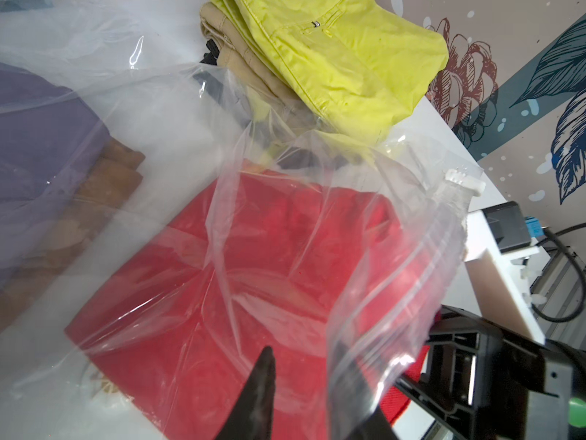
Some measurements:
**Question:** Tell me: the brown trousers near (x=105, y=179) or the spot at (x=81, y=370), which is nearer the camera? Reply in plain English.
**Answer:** That would be the spot at (x=81, y=370).

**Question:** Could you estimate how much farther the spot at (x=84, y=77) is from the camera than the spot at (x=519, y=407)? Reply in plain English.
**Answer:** Looks like 8.1 inches.

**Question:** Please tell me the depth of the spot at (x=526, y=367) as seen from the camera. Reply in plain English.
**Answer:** Its depth is about 5.2 inches.

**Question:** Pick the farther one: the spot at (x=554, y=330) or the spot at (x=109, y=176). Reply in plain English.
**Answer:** The spot at (x=554, y=330) lies farther out.

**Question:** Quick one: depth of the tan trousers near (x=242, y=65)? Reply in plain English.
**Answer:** Somewhere near 12.8 inches.

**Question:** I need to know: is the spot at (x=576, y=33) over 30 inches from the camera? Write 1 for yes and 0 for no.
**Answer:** 0

